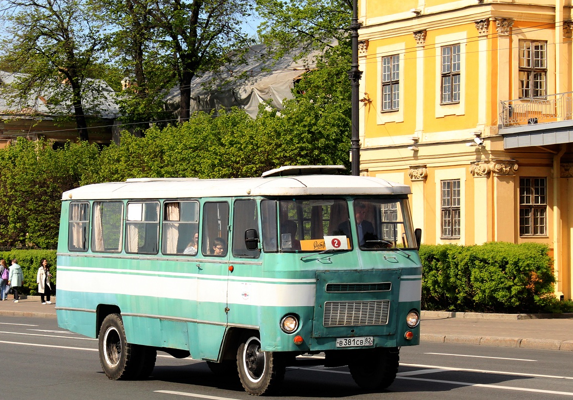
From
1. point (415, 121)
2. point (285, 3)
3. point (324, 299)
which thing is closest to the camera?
point (324, 299)

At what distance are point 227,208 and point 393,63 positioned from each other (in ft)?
70.9

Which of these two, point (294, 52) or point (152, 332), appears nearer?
point (152, 332)

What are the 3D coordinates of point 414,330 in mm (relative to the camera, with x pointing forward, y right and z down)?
(12332, 1618, 1654)

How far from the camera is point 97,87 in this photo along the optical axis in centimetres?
6039

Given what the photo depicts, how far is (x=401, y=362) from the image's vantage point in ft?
51.9

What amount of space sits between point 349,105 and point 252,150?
23.8 ft

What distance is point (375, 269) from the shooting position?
11972 millimetres

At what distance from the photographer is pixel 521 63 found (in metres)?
30.2

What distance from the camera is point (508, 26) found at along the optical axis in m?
29.7

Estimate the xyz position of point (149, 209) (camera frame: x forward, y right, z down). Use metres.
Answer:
(13.77, -1.94, 0.14)

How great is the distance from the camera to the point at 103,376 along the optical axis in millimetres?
14398

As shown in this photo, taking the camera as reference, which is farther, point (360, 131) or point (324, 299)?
point (360, 131)

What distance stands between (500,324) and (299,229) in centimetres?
1307

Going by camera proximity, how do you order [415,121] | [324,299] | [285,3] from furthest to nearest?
[285,3], [415,121], [324,299]

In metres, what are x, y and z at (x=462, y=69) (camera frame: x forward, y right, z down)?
(30.54, 5.53, -4.09)

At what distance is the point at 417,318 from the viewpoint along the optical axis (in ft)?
40.6

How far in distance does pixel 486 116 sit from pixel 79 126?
1472 inches

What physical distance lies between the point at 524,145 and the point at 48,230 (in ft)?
82.2

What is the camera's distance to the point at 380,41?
110ft

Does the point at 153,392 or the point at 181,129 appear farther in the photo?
the point at 181,129

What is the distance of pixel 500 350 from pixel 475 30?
13851 mm

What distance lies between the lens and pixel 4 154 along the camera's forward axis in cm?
4998
